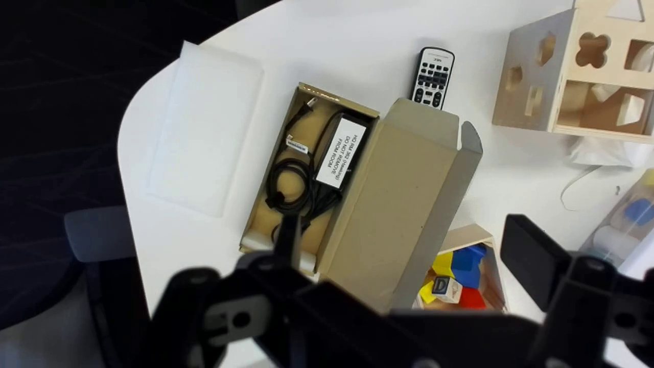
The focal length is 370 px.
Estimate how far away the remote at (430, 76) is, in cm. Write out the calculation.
True size ~ 4.9 cm
Endpoints: (415, 72), (447, 81)
Apparent size = sqrt((447 - 415)**2 + (81 - 72)**2) = 33 px
Distance from the camera = focal length * true size / apparent size = 370 * 4.9 / 33 = 54.9 cm
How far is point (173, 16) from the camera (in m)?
1.231
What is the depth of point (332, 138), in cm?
54.1
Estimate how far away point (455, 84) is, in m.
0.567
